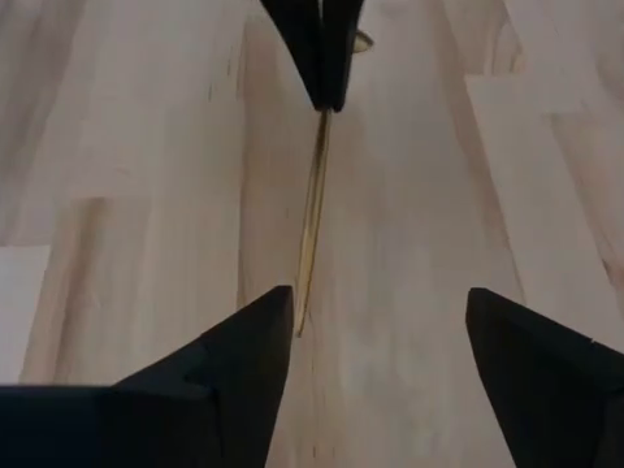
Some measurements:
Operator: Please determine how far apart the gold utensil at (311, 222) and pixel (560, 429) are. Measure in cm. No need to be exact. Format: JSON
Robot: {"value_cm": 17}
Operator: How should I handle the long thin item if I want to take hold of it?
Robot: Grip it gently but securely along its narrow length, and make sure you have it firmly before the other side lets go.
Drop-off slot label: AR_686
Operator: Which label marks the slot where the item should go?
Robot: The item should go in the slot labelled AR_686.
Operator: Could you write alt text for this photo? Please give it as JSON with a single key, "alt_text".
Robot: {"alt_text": "A slim gold-coloured object held at one end by dark gripper tips above a pale wooden surface, with two black gripper fingers in the foreground."}
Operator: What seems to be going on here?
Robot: A slim object seems to be getting passed between two grippers, though it could be going either way.
